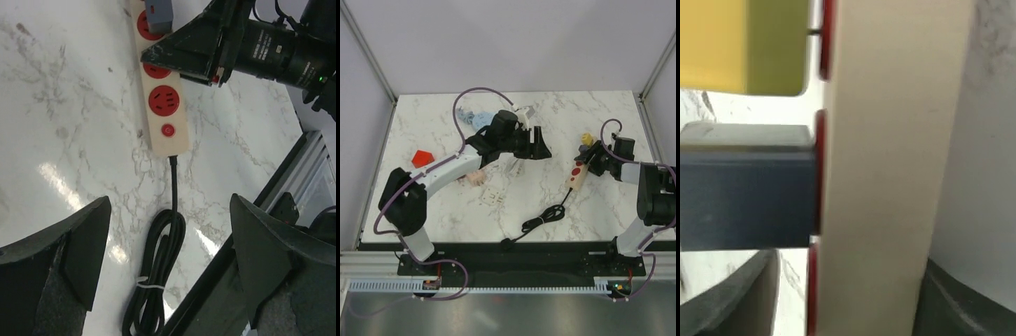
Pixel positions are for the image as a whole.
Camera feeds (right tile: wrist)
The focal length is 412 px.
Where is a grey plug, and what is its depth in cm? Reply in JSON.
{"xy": [743, 185], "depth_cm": 9.7}
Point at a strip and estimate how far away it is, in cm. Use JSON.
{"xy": [879, 211], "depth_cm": 10.1}
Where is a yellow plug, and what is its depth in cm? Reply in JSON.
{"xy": [690, 17], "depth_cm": 8.4}
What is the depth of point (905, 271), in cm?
10.9
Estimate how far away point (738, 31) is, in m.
0.084
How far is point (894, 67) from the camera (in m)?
0.089
